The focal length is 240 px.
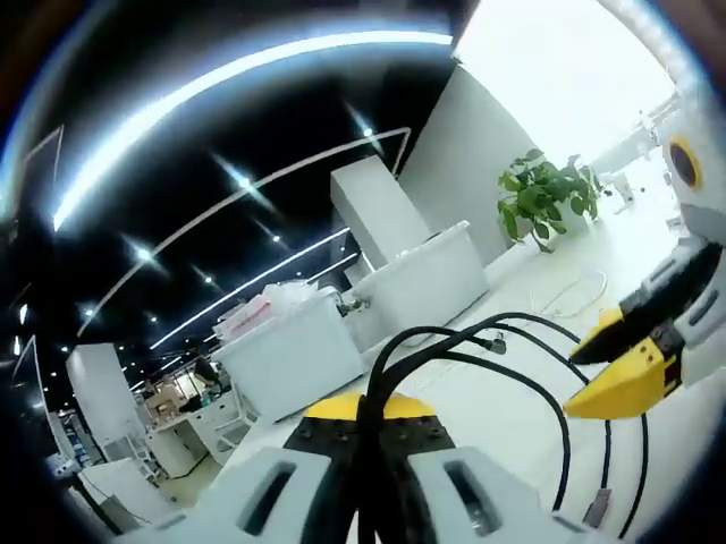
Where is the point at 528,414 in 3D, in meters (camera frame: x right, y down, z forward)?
(0.164, 0.145, 0.180)

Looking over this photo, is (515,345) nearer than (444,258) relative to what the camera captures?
Yes

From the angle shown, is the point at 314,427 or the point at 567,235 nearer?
the point at 314,427

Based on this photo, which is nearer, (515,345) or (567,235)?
(515,345)

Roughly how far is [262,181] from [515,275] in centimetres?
277.2

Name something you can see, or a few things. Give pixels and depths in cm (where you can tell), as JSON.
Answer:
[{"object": "black data cable", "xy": [437, 331]}, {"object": "USB plug", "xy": [598, 510]}, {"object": "potted plant", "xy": [545, 193], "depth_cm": 57.1}]

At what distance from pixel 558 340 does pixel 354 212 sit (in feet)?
9.60

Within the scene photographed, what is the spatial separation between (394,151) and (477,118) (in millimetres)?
1710

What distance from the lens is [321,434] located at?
6.7 centimetres

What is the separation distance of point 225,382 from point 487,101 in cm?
512.8

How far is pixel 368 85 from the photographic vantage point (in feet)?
6.69

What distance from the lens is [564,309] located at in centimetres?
30.2

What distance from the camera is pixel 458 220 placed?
344.4cm

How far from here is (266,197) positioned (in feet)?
10.19

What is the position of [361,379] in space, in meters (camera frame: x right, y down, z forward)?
(-0.029, 0.293, 0.639)

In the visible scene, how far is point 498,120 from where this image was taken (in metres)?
1.88

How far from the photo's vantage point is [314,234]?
16.117 feet

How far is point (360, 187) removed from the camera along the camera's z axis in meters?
2.98
